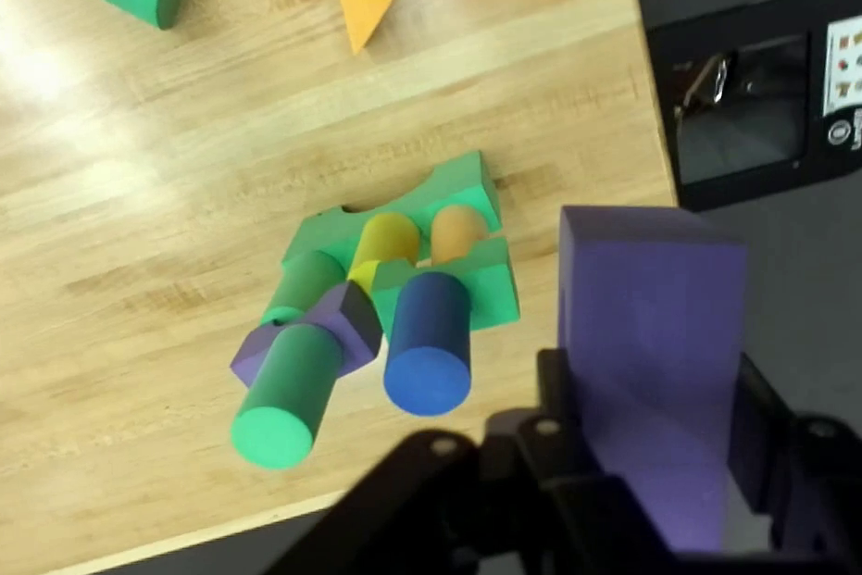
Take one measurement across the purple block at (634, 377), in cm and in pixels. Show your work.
Real size ≈ 3.7 cm
Opposite edges: (573, 376), (734, 381)
Size in pixels = √((734 - 573)² + (381 - 376)²) = 161 px
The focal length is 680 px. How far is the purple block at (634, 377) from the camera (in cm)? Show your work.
Distance from the camera = focal length × real size / size in pixels = 680 × 3.7 / 161 = 15.6 cm
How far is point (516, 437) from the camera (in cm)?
12.4
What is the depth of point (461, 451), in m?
0.117
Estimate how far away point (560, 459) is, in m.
0.115
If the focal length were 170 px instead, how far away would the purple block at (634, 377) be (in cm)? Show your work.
Distance from the camera = focal length × real size / size in pixels = 170 × 3.7 / 161 = 3.9 cm
